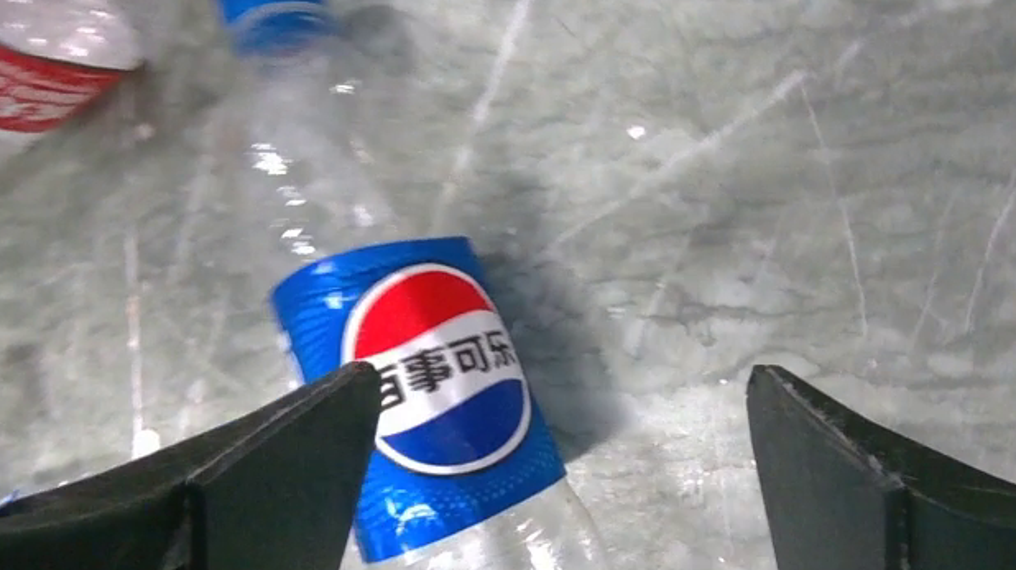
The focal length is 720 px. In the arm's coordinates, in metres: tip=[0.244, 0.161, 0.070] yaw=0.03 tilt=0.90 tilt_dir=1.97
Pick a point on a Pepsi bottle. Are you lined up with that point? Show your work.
Pepsi bottle: pixel (464, 551)
Where the gripper would land, going straight down: (657, 345)
Error right in the picture ≈ -0.029 m
Error up in the picture ≈ -0.045 m
Picture right, in the arm's axes = (cos(yaw), sin(yaw)) = (cos(0.03), sin(0.03)) = (1.000, 0.030)
Picture up, in the arm's axes = (-sin(yaw), cos(yaw)) = (-0.030, 1.000)
Move = error right · picture right + error up · picture up = -0.029 · (1.000, 0.030) + (-0.045) · (-0.030, 1.000) = (-0.028, -0.046) m
New position = tip + move = (0.244, 0.161) + (-0.028, -0.046) = (0.216, 0.115) m
Distance to move = √((-0.028)² + (-0.046)²) = 0.054 m
Lined up (within 0.02 m)? 0.054 ≥ 0.02, so no
